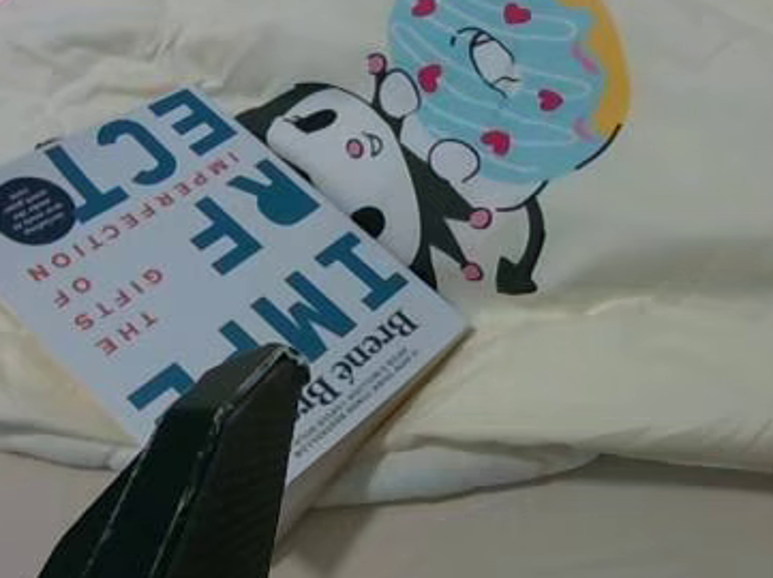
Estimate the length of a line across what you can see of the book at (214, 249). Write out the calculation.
True span: about 13.7 cm
Endpoints: (82, 382), (293, 172)
Span in the image = sqrt((293 - 82)^2 + (382 - 172)^2) = 298 px
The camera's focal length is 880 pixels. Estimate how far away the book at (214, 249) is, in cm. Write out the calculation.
Distance = focal length * true span / span in the image = 880 * 13.7 / 298 = 40.5 cm
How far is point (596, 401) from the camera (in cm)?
36.4
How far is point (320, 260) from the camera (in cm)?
40.0
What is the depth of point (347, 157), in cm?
41.8
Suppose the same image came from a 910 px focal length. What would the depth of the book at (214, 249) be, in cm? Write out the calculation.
Distance = focal length * true span / span in the image = 910 * 13.7 / 298 = 41.8 cm
